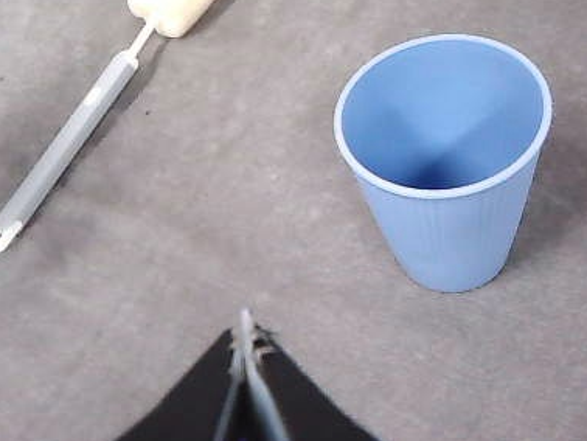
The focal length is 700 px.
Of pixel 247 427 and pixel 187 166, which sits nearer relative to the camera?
pixel 247 427

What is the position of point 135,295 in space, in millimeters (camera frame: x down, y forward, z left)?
(44, 400, 91)

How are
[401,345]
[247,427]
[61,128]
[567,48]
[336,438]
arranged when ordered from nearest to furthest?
[336,438] → [247,427] → [401,345] → [567,48] → [61,128]

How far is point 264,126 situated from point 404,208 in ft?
0.60

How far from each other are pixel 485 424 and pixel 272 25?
0.30 metres

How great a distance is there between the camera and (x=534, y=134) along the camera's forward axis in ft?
0.90

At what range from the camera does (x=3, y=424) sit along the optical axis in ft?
1.23

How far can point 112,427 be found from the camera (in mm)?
360

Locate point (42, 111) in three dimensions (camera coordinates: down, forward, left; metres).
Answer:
(-0.081, 0.505, 0.185)

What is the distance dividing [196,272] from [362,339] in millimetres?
105

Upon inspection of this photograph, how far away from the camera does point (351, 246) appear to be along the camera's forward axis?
0.39 metres

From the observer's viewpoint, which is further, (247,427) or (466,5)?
(466,5)

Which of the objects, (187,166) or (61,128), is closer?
(187,166)

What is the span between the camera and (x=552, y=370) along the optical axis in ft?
1.07

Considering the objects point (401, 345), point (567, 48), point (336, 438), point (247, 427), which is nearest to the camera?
point (336, 438)

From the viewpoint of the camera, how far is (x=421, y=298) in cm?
36.0

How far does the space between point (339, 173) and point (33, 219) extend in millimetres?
203

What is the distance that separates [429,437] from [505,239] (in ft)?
0.31

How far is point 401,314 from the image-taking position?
1.173 feet

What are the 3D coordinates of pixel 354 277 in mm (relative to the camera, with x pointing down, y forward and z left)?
(30, 375, -32)

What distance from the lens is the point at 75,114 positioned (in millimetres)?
475

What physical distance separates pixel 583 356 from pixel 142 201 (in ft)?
0.86

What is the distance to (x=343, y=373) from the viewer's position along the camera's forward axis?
348 mm
